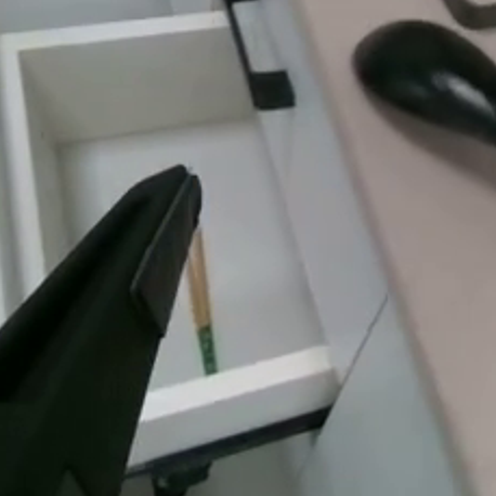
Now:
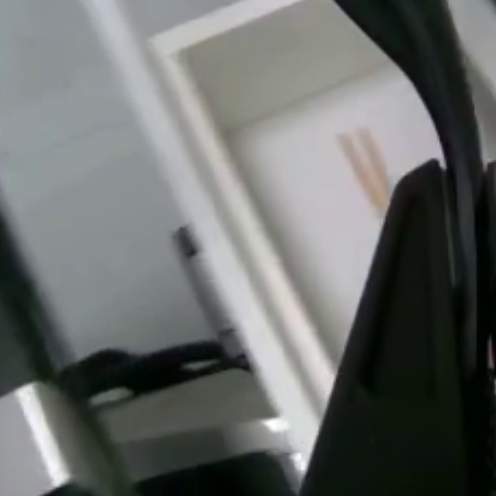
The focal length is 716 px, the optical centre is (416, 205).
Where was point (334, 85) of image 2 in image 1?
[171, 122]
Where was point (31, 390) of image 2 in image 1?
out of view
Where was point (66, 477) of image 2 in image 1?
out of view
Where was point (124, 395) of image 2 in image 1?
out of view
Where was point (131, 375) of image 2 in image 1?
out of view
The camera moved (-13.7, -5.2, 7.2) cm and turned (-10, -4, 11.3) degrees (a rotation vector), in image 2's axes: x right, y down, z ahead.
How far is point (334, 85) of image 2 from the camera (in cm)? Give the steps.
Same point in image 1: (171, 122)
Lens distortion: small
Without the rotation = (171, 122) rotated by (10, 4, -11.3) degrees = (195, 42)
Disparity in x = 195 − 334 = -139 px
Pixels from centre = 195 − 416 = -221 px
Depth = (focal length × move right − pixels from centre × move ahead) / disparity = (716 × (-13.7) − (-221) × 7.2) / (-139) = (-9809.2 − (-1591.2)) / (-139) = -8218 / (-139) = 59.1 cm
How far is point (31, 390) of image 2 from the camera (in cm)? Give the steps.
Same point in image 1: out of view, so can't triangulate
Depth by eye ≈ 31.1 cm
